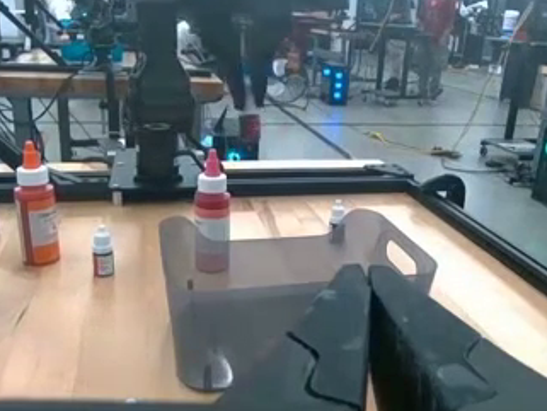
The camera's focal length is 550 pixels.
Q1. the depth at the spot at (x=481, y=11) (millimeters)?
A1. 4333

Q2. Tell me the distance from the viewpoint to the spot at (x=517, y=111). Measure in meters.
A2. 3.929

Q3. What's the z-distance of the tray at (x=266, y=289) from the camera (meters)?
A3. 0.377

